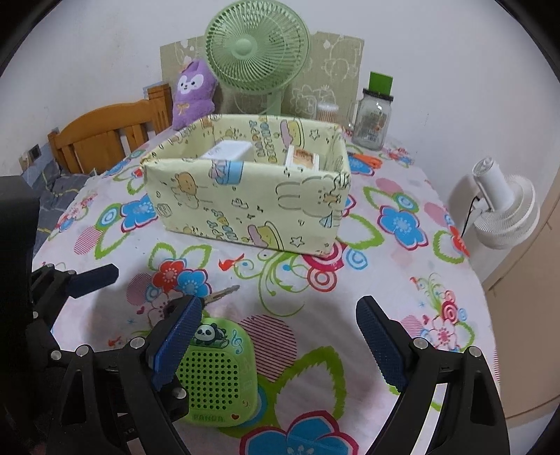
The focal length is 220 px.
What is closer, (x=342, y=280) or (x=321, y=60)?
(x=342, y=280)

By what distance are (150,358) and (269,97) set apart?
0.52 m

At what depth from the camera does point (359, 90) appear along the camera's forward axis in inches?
17.85

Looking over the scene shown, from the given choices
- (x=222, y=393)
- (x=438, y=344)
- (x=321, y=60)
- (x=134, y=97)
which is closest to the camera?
(x=222, y=393)

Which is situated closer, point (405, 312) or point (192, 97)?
point (405, 312)

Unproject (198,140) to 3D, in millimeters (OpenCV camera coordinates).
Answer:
(-111, -138, 260)

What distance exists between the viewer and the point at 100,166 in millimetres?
706

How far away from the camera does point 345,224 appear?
0.850 ft

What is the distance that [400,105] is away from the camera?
0.45m

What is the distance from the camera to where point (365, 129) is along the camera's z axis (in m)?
0.41

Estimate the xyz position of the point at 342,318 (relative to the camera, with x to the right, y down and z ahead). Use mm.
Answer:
(57, 70, 177)

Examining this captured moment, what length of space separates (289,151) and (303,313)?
19.6 centimetres

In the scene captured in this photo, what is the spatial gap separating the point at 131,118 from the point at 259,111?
1.548 ft

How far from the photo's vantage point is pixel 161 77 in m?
0.47

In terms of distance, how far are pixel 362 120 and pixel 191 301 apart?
0.48m

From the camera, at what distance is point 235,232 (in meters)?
0.21

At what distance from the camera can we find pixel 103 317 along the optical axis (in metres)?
0.16

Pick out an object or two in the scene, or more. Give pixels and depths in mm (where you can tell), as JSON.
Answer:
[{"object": "speaker", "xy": [214, 371], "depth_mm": 135}, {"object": "yellow fabric box", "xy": [245, 196], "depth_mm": 174}, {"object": "wooden chair", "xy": [105, 137]}, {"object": "white fan", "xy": [504, 207]}, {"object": "white charger", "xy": [228, 151], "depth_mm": 227}, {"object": "key blade", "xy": [221, 293], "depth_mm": 191}]
